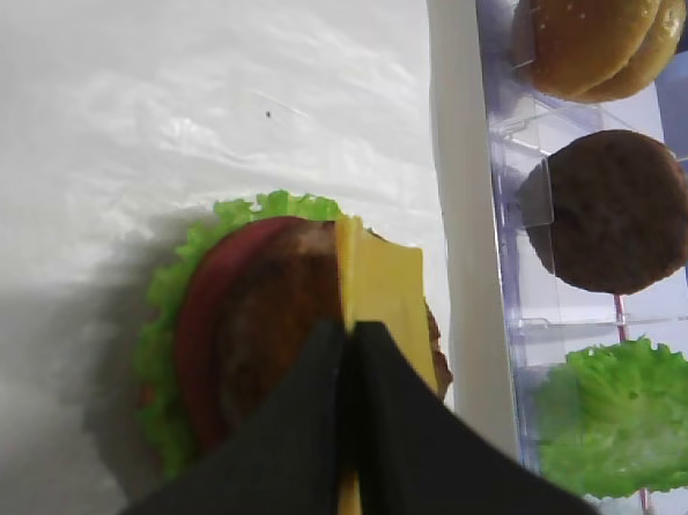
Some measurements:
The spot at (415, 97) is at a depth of 28.1 cm.
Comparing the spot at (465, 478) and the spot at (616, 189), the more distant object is the spot at (616, 189).
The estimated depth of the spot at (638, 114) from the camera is 55.1 cm.
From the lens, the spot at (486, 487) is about 6.2 cm away.
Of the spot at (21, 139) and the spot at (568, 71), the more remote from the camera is the spot at (568, 71).
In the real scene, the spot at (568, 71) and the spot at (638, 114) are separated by 28.9 cm, point to point.
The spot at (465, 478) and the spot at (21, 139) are 14.5 cm apart.
